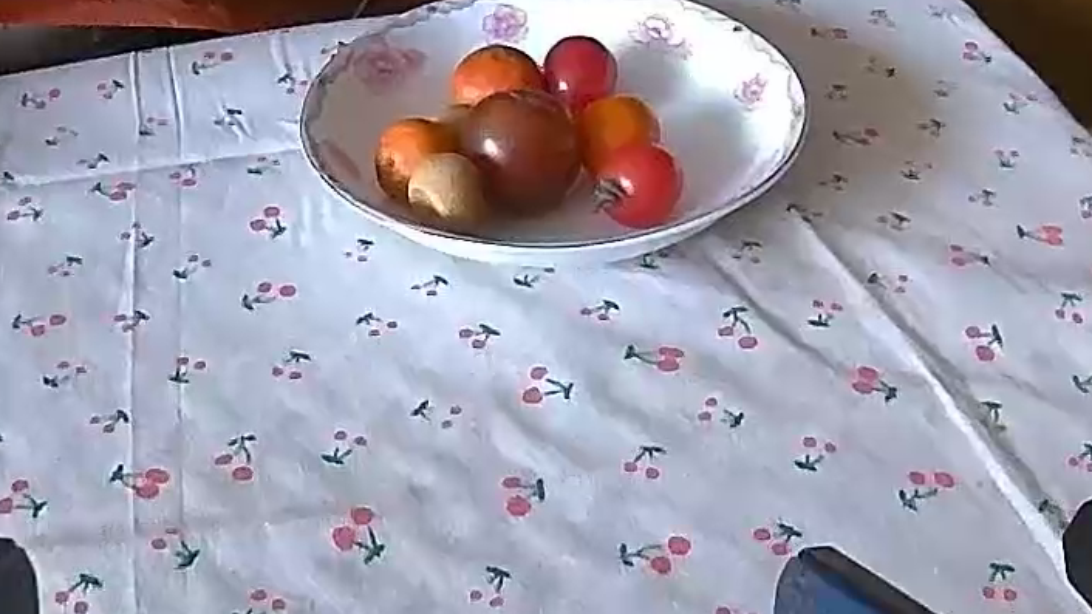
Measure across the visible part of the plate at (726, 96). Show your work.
Real size ≈ 18.2 cm
Edges: (300, 126), (806, 126)
Size in the image = 806 - 300 = 506 px
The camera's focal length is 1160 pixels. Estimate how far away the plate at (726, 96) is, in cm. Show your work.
Depth = focal length · real size / size in the image = 1160 · 18.2 / 506 = 41.7 cm
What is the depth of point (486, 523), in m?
0.308
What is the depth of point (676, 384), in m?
0.342
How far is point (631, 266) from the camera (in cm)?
38.6
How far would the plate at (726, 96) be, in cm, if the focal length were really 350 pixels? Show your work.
Depth = focal length · real size / size in the image = 350 · 18.2 / 506 = 12.6 cm
